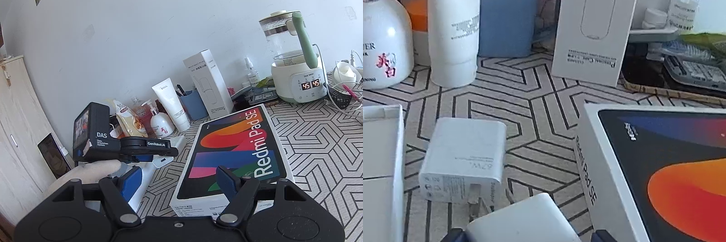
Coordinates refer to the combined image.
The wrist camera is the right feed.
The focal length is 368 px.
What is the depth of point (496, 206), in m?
0.247
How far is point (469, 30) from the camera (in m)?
0.324
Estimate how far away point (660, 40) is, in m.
0.388
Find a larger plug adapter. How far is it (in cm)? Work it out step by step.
Location: (463, 162)
Endpoints: (423, 160), (504, 164)
Size in the image = √((504 - 423)² + (164 - 160)²) = 81 px
Actual size ≈ 5.3 cm
Depth = focal length × actual size / size in the image = 368 × 5.3 / 81 = 24.1 cm
